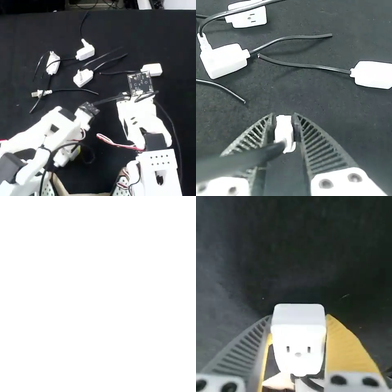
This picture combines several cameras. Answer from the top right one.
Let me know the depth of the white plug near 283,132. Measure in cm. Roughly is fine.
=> 12 cm
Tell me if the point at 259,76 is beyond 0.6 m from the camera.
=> nope
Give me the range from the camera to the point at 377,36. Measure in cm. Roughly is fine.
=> 28 cm
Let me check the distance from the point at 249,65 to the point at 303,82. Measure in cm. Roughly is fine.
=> 7 cm
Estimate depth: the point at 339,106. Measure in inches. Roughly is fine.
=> 9 in
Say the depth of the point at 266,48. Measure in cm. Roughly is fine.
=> 26 cm
